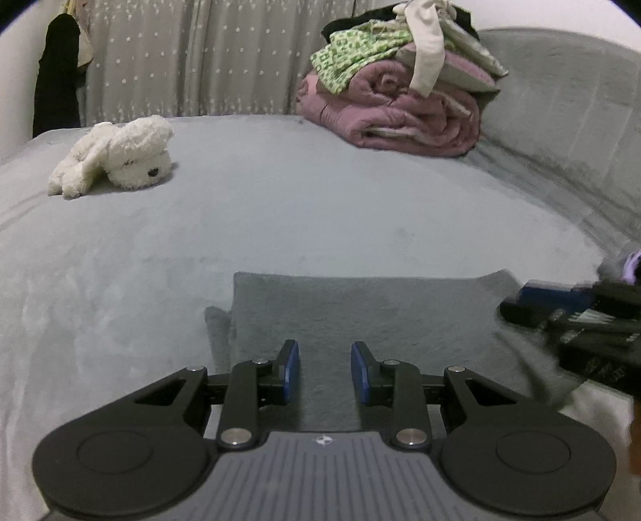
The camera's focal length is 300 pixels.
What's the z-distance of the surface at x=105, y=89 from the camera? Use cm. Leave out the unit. 155.7
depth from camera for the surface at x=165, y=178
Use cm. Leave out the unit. 45.4
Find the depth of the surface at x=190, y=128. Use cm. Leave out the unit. 88.4
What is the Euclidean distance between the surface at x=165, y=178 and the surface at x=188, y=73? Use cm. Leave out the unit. 203.3
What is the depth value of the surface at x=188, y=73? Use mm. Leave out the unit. 1729
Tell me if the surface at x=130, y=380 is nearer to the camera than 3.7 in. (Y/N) N
